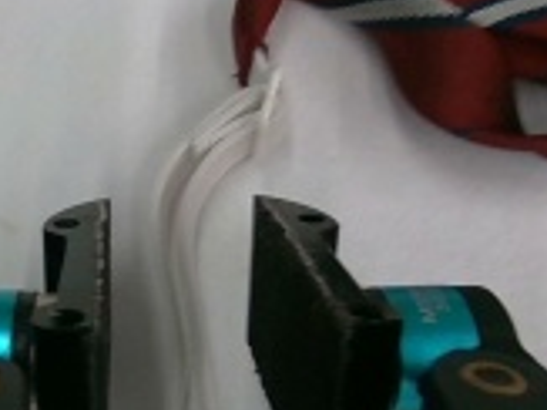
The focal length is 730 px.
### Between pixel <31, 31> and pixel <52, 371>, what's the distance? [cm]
7.8 cm

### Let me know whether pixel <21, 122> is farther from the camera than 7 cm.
yes

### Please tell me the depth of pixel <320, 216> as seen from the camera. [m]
0.093 m

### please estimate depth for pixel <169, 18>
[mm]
132 mm

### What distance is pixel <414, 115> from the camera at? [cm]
13.4 cm

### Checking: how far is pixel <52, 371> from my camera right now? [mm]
68 mm

